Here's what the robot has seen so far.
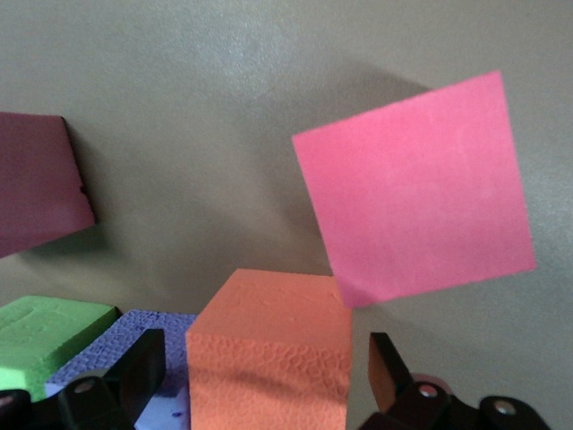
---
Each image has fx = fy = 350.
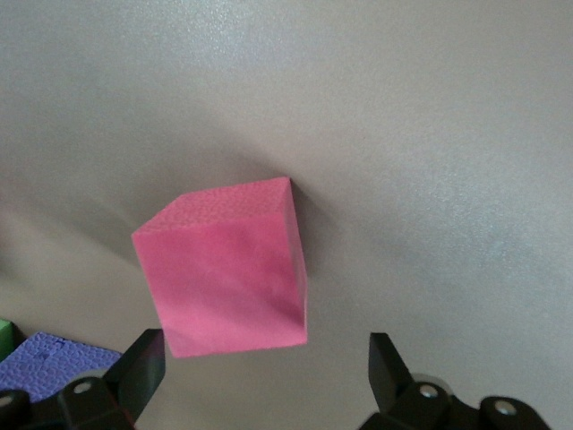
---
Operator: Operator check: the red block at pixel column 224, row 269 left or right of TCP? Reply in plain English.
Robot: Left, judging by the image.
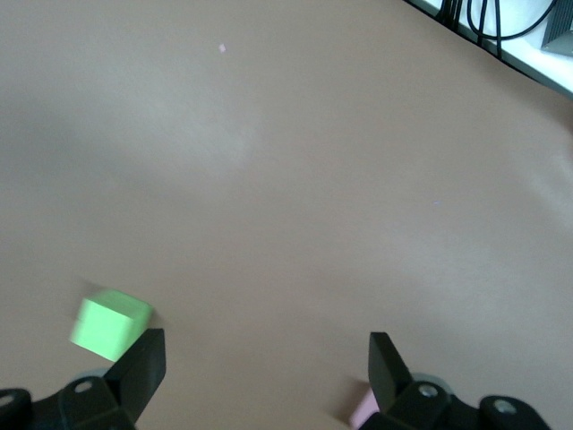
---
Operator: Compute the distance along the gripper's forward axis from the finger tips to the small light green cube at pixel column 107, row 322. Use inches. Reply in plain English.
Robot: About 10.0 inches, forward only.
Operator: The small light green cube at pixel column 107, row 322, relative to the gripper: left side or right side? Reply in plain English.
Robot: It's left for the small light green cube at pixel column 107, row 322.
